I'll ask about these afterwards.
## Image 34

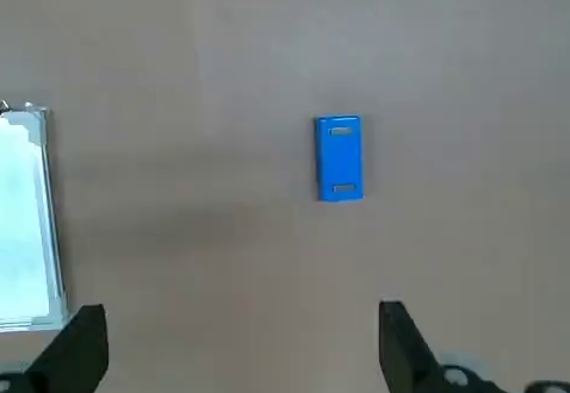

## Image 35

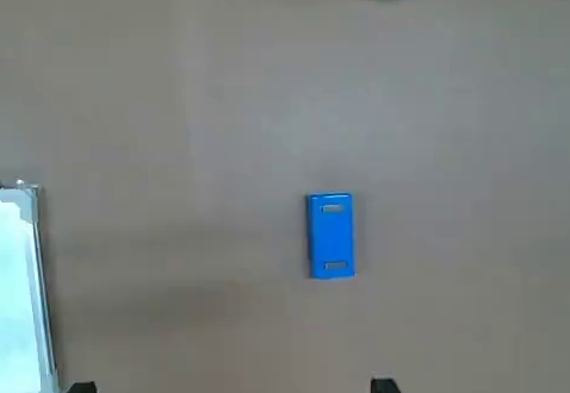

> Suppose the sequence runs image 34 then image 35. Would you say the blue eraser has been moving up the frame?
no
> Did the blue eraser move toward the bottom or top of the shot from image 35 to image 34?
top
